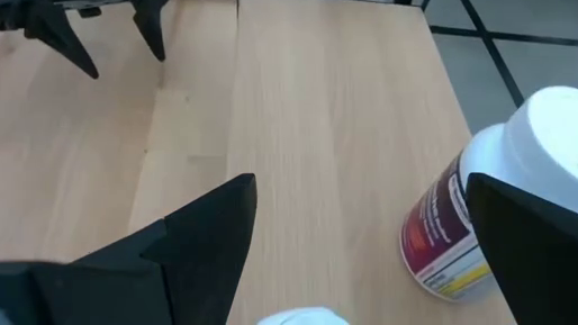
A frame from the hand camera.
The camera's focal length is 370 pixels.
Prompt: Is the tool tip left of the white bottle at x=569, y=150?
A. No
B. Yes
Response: B

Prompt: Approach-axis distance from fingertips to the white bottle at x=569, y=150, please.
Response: 21 millimeters.

